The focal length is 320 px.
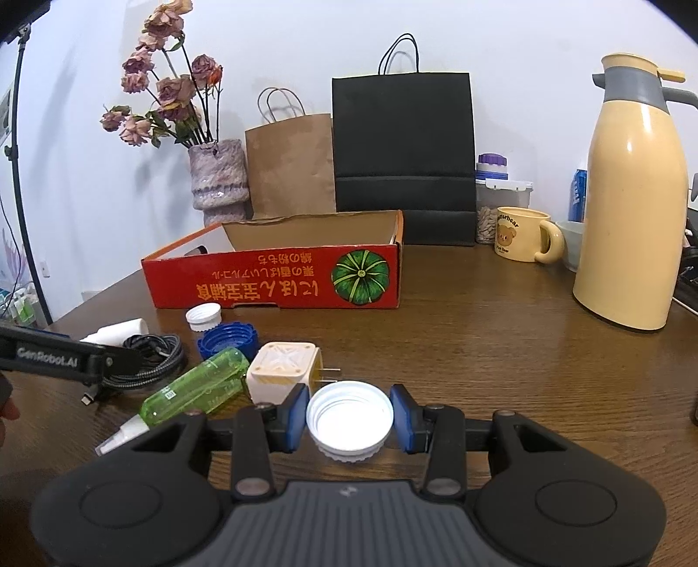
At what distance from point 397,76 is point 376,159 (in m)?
0.16

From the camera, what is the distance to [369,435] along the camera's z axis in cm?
12.3

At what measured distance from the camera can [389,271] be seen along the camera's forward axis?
1.033 ft

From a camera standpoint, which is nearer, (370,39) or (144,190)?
(370,39)

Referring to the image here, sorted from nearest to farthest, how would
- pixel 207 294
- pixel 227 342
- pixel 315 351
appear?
1. pixel 315 351
2. pixel 227 342
3. pixel 207 294

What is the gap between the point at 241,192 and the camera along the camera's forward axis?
0.63 meters

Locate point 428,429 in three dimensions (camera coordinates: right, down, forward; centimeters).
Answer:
(2.4, 3.5, 9.4)

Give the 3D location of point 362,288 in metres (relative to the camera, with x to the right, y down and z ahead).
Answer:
(0.012, -0.027, 0.328)

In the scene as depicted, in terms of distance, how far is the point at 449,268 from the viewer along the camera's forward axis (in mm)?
445

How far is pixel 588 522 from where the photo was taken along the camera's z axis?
37mm

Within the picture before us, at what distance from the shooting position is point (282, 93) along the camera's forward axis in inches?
23.07

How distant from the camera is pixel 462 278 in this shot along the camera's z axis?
40.5 centimetres

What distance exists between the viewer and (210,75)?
43.3 cm

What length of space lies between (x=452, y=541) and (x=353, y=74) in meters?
0.73

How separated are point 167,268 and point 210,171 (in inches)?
13.40

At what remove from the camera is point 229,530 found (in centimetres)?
4.2

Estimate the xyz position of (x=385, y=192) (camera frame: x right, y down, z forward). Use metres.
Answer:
(0.062, -0.217, 0.542)

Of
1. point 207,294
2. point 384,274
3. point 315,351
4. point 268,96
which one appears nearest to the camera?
point 315,351

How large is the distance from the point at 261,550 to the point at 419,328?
0.27 metres

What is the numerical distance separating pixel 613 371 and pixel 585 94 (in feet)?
2.08

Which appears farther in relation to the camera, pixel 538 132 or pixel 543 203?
pixel 543 203

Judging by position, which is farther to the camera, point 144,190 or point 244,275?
point 144,190

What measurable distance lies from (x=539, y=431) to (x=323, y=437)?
0.08m
